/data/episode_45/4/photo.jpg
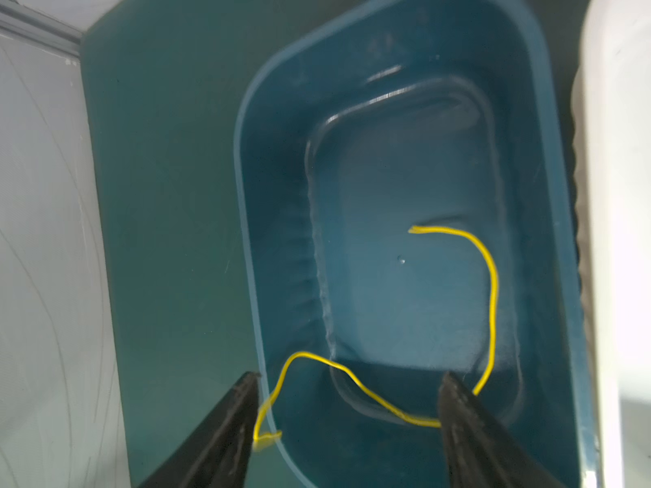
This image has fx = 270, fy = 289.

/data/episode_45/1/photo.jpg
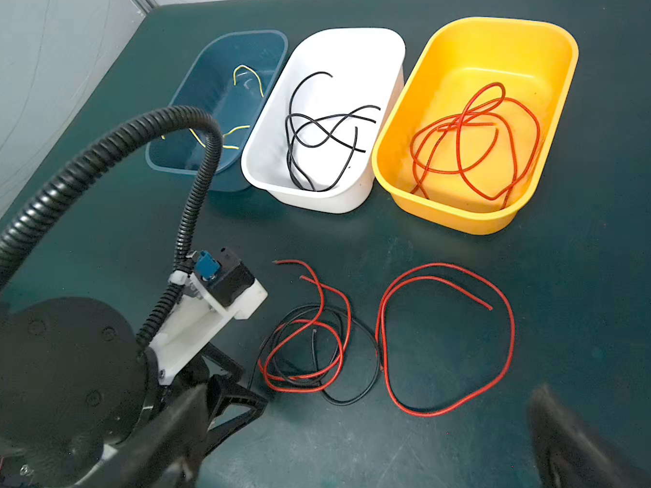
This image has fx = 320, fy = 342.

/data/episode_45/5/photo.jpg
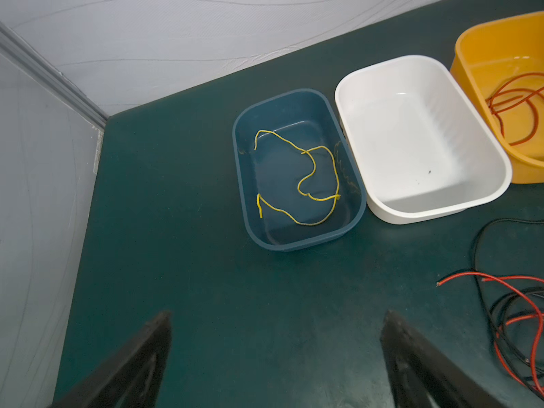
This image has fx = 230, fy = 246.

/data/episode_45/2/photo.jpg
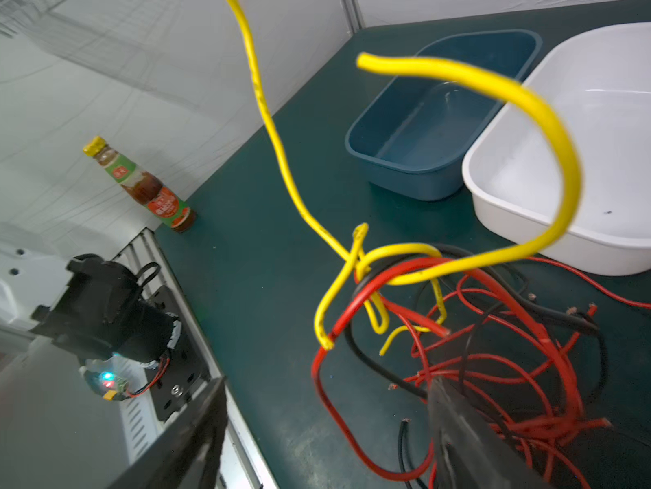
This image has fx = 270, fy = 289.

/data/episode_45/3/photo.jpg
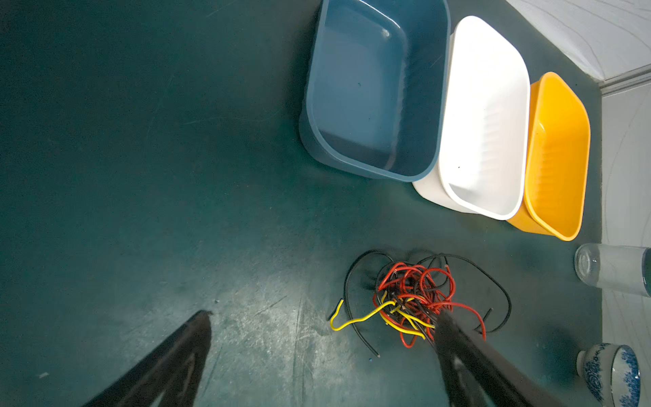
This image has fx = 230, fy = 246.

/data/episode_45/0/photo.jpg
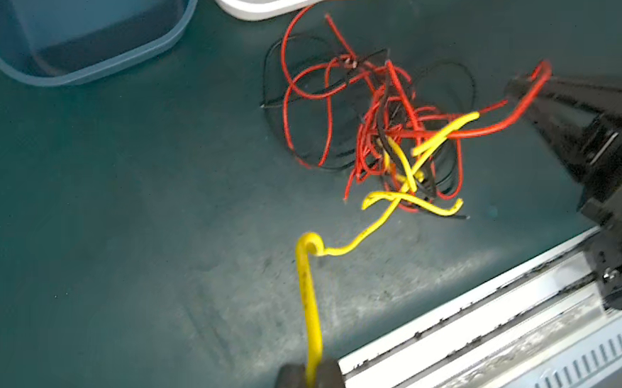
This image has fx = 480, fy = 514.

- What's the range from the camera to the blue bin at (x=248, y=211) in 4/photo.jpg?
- Somewhere near 17.9 centimetres.
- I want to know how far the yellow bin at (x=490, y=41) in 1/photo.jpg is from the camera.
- It's 36.6 centimetres away.
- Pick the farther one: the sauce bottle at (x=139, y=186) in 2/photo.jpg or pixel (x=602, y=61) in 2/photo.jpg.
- Probably the sauce bottle at (x=139, y=186) in 2/photo.jpg.
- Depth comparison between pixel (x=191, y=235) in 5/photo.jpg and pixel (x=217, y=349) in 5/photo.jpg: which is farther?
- Pixel (x=191, y=235) in 5/photo.jpg, it's more distant.
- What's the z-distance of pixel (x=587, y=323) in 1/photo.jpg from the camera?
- Estimated at 26.7 centimetres.
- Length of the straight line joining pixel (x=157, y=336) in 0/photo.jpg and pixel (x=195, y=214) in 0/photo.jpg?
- Straight line: 10.1 centimetres.
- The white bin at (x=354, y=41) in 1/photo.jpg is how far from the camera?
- About 43.7 centimetres.
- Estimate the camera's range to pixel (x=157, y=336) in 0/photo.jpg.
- 42.7 centimetres, roughly.
